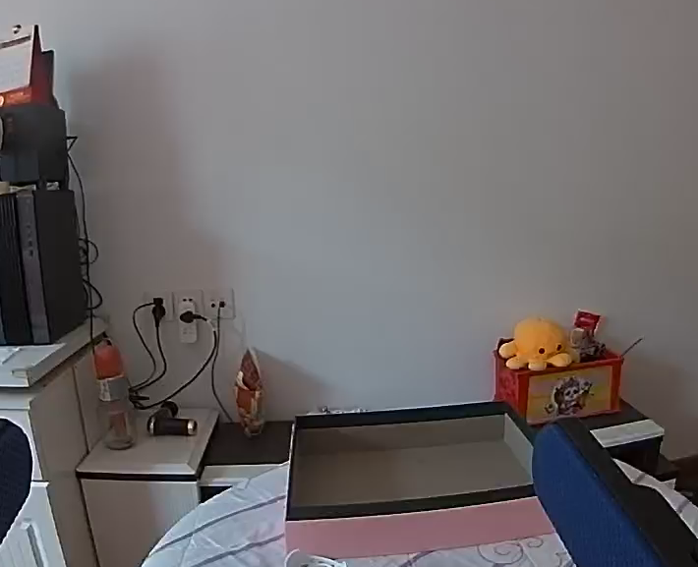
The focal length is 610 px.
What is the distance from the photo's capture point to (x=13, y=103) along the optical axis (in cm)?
128.9

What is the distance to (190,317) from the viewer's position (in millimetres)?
1623

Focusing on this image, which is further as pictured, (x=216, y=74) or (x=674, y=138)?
(x=674, y=138)

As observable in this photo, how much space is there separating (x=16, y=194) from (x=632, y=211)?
1.72 metres

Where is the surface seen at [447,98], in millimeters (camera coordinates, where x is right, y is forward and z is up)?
(286, 1640, 515)

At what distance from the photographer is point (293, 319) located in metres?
1.69

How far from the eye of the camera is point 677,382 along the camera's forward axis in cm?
181.5

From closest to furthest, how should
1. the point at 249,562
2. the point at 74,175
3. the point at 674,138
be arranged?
the point at 249,562
the point at 74,175
the point at 674,138

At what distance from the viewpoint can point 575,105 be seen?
166.8 centimetres

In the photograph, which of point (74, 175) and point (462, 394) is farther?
point (462, 394)

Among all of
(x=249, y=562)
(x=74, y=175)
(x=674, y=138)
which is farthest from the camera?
(x=674, y=138)

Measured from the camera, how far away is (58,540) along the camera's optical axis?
46.07 inches

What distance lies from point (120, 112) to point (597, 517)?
171.8 centimetres

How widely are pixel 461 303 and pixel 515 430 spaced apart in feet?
3.29

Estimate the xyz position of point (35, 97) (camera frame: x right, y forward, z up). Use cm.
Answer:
(-77.4, 131.3, 46.1)

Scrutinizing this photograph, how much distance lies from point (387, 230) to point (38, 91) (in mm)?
1007

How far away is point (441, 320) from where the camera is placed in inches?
67.72

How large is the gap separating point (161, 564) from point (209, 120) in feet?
4.32

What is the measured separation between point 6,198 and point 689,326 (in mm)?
2043

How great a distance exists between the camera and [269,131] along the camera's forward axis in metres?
1.61

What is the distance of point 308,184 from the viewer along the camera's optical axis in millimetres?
1642

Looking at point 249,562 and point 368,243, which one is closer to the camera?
point 249,562

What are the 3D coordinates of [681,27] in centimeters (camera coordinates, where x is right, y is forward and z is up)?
(113.2, 166.1, 81.6)
